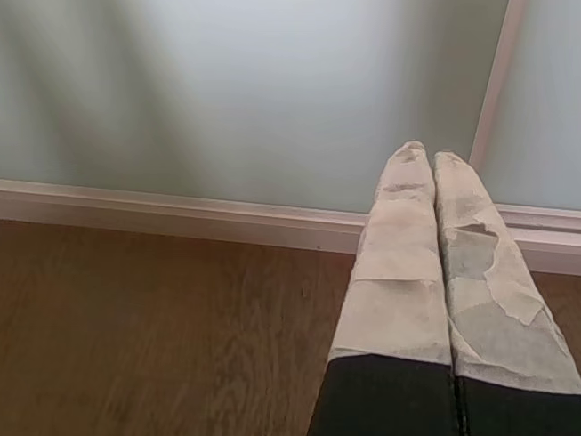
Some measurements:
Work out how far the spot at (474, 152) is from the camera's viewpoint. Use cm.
Its depth is about 66.0 cm.
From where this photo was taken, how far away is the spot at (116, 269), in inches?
Approximately 34.6 in.
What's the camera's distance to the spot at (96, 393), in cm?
78.1 cm.
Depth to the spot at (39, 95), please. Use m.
It's about 0.720 m away.
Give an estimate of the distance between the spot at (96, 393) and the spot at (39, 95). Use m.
They're about 0.378 m apart.
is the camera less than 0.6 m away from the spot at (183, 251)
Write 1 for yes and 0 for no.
0
